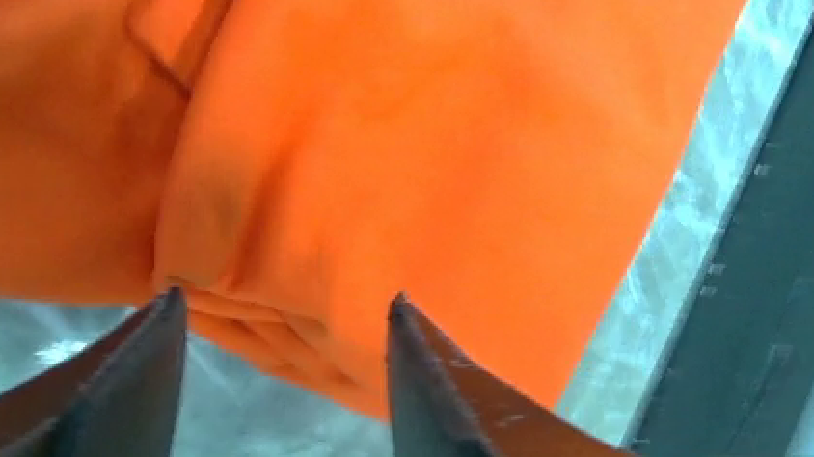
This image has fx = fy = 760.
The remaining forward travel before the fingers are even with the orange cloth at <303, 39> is 73 mm.
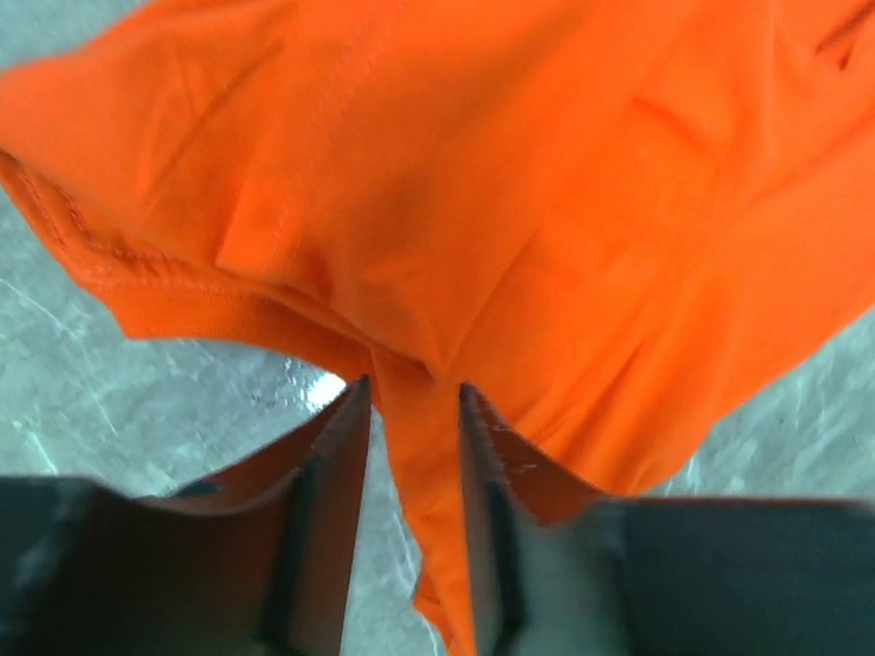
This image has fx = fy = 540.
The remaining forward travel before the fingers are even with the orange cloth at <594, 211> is 64 mm.
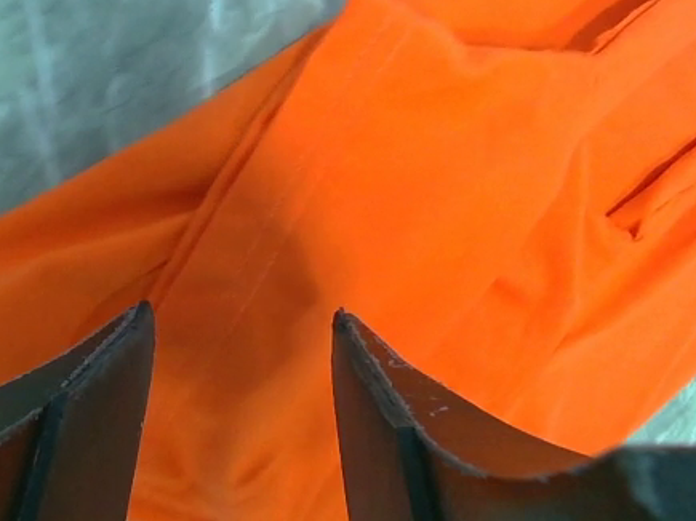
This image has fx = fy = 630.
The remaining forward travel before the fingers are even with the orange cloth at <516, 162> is 54 mm.
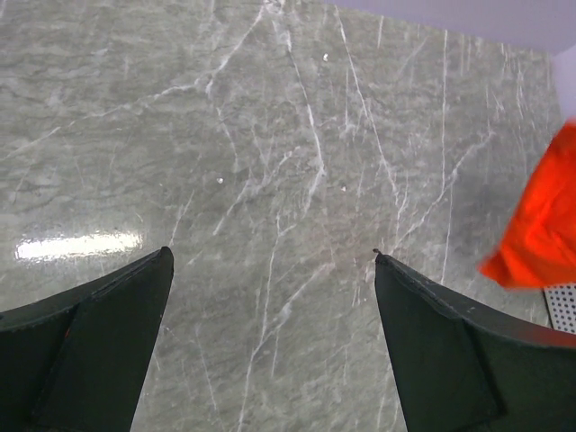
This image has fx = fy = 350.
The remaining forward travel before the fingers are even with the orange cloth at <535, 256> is 146 mm.
